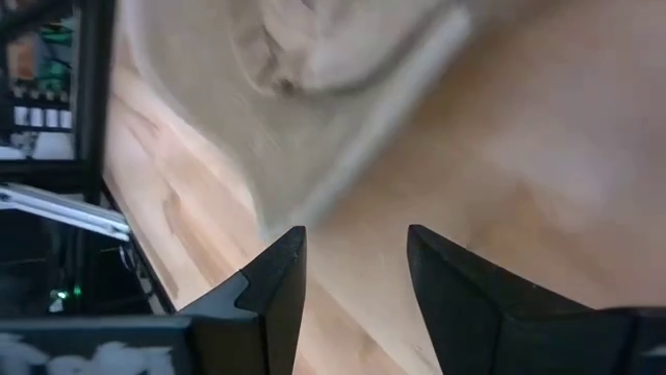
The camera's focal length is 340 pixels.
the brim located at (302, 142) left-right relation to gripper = Left.
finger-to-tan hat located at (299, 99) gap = 3.5 in.
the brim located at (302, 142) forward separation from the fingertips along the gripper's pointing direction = 2.8 in.
